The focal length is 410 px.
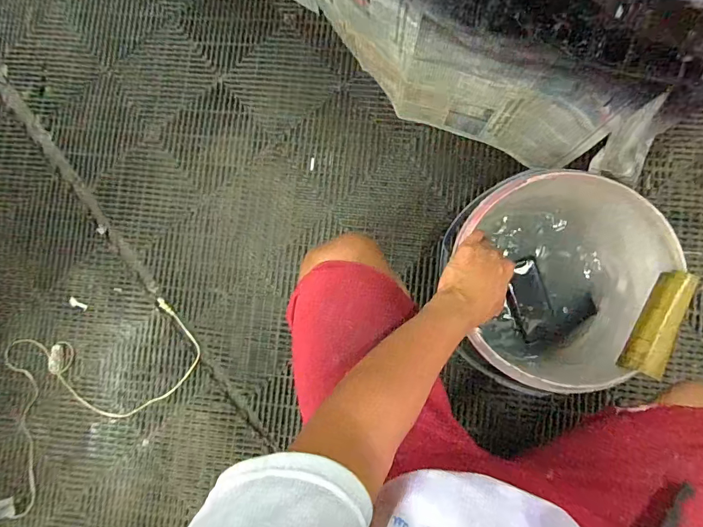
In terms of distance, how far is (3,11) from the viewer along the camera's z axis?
1008 millimetres

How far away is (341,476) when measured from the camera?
0.311 metres

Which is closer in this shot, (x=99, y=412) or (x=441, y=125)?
(x=441, y=125)

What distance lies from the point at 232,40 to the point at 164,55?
165mm

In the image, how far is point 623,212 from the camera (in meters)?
0.593

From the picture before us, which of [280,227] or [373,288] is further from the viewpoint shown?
[280,227]

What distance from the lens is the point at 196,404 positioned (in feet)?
2.913

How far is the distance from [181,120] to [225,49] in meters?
0.202

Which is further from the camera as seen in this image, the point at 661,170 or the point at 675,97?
the point at 661,170

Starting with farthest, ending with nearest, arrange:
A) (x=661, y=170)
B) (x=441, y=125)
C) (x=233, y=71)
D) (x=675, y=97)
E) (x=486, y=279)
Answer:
(x=233, y=71) > (x=661, y=170) > (x=441, y=125) > (x=486, y=279) > (x=675, y=97)

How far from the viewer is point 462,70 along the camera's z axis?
55.2 cm

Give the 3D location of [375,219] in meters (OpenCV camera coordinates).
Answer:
(0.052, -0.097, 0.907)

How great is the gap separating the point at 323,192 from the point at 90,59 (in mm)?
651

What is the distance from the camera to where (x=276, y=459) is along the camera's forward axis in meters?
0.319

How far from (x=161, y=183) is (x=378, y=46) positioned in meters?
0.599

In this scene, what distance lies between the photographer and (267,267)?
2.978ft

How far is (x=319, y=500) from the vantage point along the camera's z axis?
0.956ft

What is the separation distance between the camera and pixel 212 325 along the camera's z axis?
0.902 meters

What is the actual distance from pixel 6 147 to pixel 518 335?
1.275m

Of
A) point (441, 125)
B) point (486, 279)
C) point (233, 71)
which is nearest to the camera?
point (486, 279)

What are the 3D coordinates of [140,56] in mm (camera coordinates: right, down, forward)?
(-498, -488, 980)

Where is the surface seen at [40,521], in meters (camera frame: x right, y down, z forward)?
(-0.664, 0.551, 0.884)

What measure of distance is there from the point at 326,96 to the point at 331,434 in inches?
30.58
